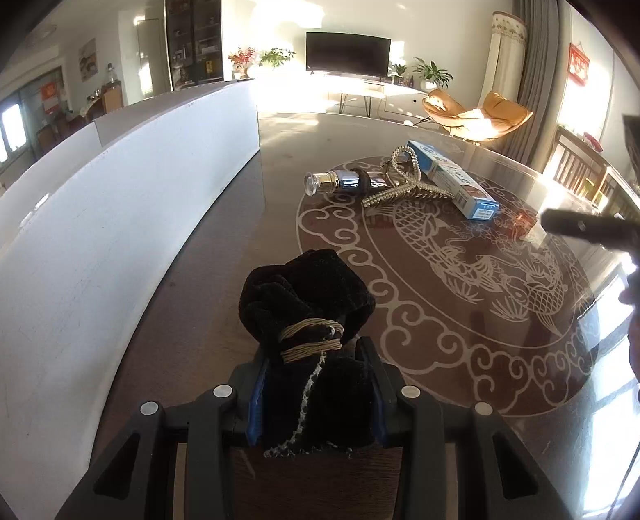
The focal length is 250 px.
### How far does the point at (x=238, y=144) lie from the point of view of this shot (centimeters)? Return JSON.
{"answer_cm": 24.2}

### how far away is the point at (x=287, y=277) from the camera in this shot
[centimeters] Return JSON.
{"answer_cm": 11.2}

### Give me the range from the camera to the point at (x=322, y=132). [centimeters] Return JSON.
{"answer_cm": 36.8}

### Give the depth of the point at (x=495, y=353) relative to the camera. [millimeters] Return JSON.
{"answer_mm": 124}

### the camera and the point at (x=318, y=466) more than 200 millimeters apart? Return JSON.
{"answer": false}

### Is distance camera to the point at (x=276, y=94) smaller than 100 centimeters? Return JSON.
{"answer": false}

